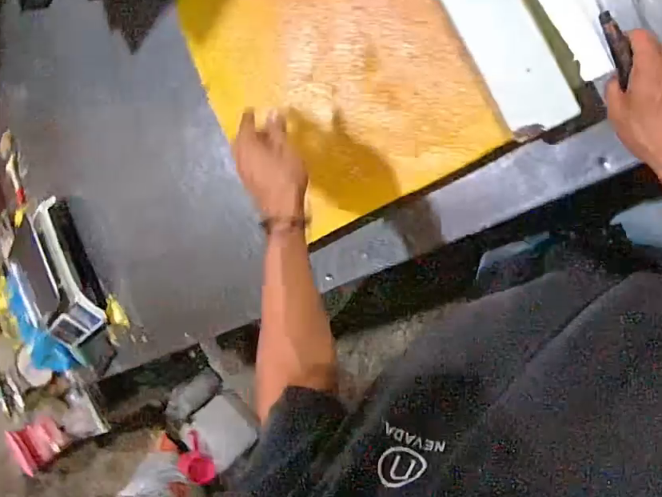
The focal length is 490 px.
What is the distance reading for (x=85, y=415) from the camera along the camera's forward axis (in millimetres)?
1544

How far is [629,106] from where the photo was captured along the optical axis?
12.58 inches

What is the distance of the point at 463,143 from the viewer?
491 millimetres

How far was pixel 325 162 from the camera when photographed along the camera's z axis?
586 millimetres

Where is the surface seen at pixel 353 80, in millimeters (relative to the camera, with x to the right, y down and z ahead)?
(22, -190, 538)

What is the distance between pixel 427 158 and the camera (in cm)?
51.6

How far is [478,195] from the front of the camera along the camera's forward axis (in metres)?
0.528

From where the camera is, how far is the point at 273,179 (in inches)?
19.02

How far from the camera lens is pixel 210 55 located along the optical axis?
637mm

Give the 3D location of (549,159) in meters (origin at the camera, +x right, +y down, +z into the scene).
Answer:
(0.229, -0.094, 0.476)

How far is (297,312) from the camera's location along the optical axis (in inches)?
17.28

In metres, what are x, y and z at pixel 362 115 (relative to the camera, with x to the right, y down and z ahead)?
(0.033, -0.149, 0.543)
